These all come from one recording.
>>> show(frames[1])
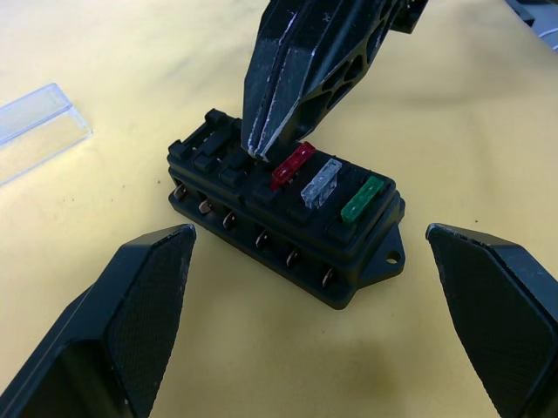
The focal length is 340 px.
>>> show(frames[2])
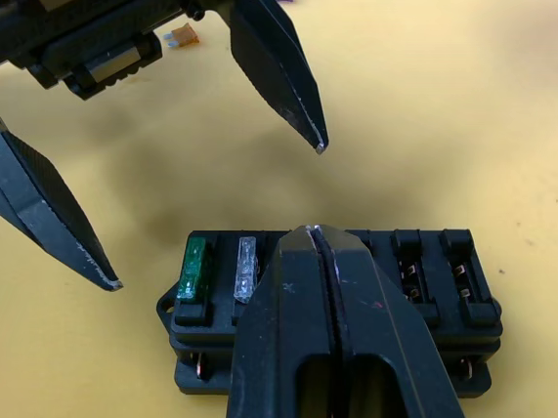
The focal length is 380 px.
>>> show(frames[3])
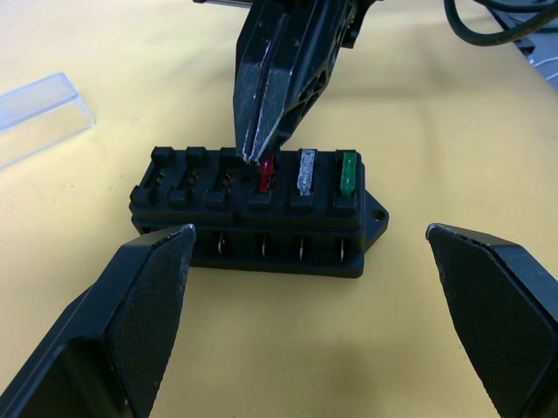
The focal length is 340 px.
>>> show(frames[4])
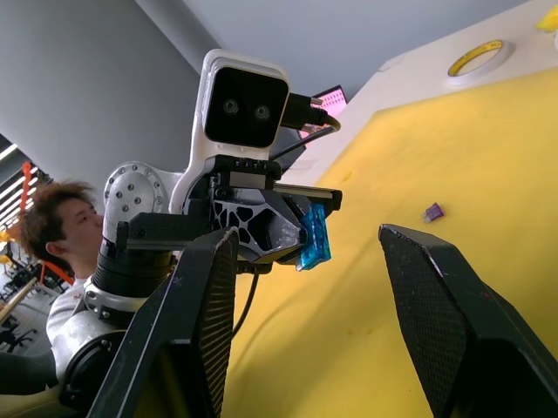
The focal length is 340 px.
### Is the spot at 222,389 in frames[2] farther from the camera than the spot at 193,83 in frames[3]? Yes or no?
No.

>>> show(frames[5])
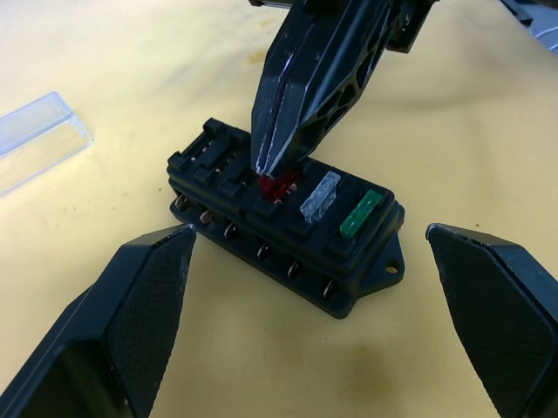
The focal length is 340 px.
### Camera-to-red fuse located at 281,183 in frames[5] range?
5.0 in.

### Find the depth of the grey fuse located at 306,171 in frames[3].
5.2 in.

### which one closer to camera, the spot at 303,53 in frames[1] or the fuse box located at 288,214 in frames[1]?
The spot at 303,53 in frames[1].

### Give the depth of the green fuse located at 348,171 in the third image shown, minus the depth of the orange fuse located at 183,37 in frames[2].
-3.4 in.

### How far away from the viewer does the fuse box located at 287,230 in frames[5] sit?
4.7 in.

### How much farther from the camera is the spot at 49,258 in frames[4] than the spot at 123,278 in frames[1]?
31.0 in.

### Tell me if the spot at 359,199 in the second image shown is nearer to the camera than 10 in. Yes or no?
Yes.

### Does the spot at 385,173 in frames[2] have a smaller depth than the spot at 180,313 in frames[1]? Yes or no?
No.

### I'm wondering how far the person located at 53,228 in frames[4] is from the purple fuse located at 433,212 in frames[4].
34.6 in.

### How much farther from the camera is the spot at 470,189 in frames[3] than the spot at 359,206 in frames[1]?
1.8 in.

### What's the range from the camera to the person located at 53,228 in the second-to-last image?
33.0 in.

